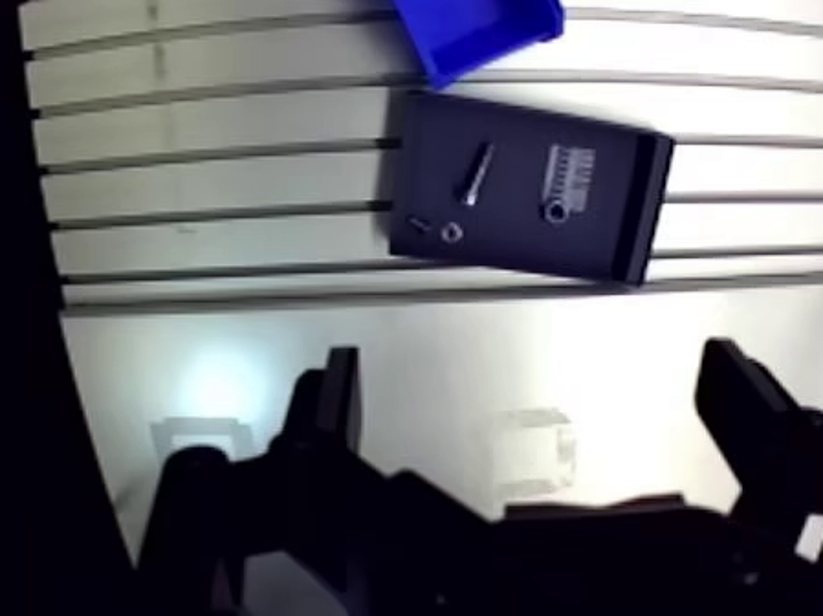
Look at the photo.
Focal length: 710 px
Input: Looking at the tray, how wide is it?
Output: Looks like 13.1cm.
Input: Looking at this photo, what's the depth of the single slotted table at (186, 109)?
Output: 52.6cm, roughly.
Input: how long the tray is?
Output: It comes to about 21.1cm.
